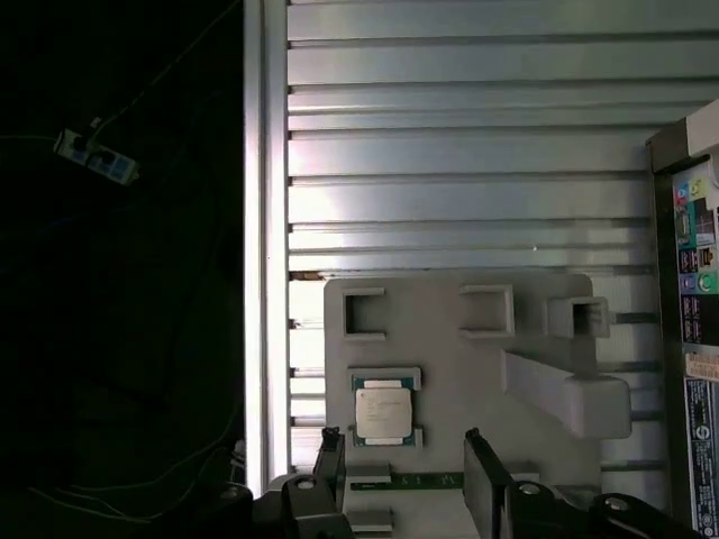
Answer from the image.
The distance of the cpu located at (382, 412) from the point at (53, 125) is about 1.315m.
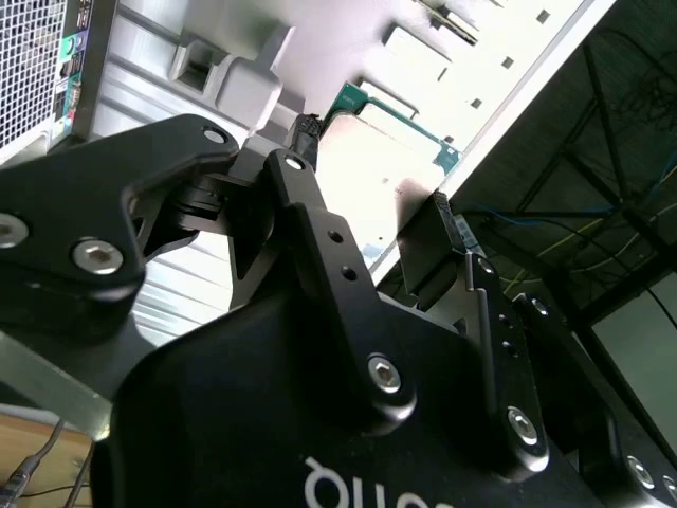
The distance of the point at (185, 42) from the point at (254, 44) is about 0.056m.
